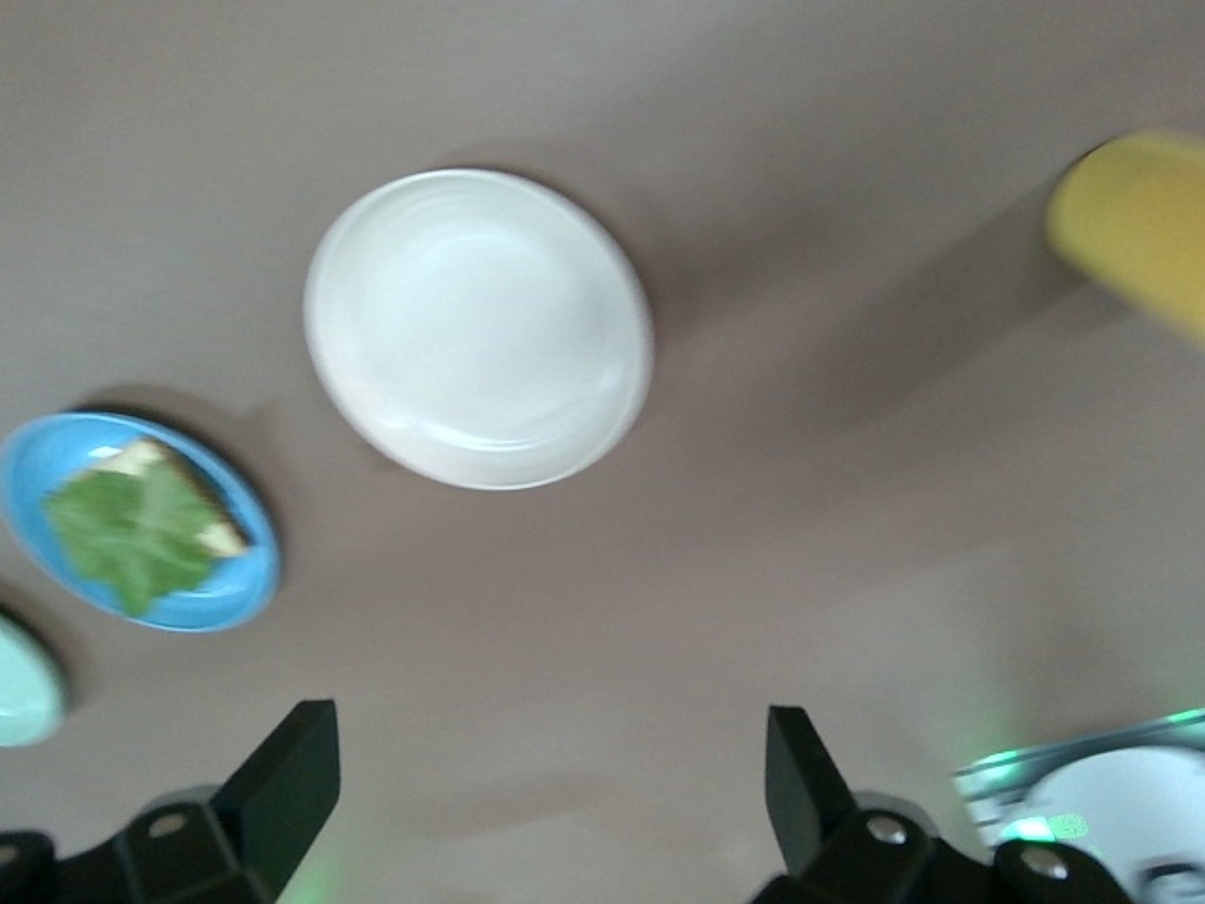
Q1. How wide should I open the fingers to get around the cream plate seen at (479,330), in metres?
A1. Maybe 0.205m.

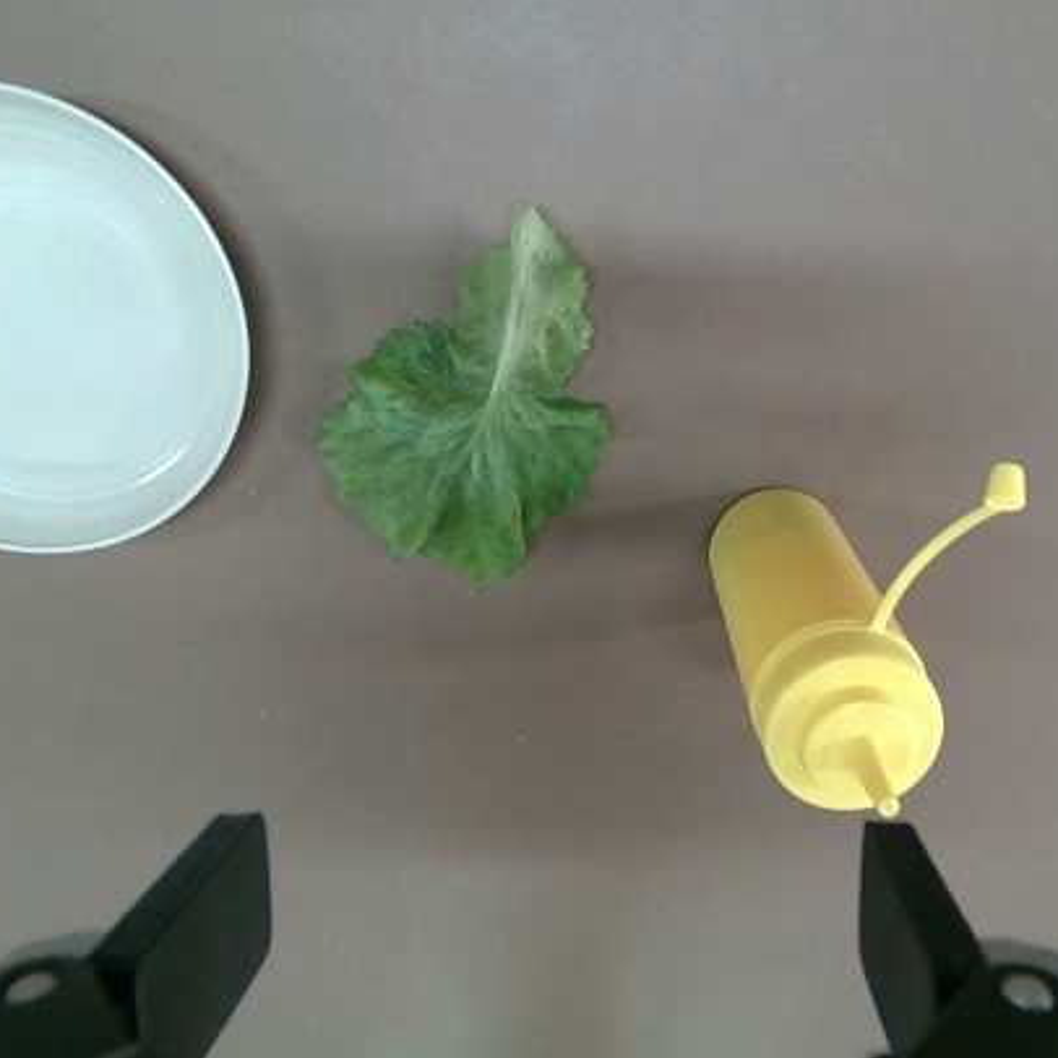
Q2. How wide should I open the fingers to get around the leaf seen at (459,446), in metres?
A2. Maybe 0.139m.

